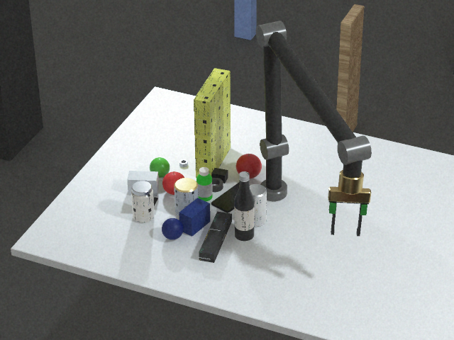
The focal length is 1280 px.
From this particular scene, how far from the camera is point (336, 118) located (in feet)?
11.565

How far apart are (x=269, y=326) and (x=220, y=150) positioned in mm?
780

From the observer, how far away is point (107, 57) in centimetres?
642.7

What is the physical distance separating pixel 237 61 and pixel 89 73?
742 millimetres

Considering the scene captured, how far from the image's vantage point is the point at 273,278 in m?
3.763

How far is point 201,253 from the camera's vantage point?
150.06 inches

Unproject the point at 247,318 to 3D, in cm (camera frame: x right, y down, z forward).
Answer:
(5.9, 42.2, 363.5)

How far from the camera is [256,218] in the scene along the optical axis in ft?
12.908

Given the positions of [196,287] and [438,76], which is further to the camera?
[438,76]

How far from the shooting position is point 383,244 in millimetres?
3882

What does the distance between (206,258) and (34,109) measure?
2.206 metres

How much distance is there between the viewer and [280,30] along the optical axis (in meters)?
3.758

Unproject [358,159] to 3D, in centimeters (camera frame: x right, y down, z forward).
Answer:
(35.6, -3.0, 346.3)

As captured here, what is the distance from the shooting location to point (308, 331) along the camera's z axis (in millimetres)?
3577

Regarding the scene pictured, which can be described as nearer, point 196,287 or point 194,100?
point 196,287

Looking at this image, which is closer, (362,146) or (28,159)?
(362,146)

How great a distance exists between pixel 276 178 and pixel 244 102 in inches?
81.99
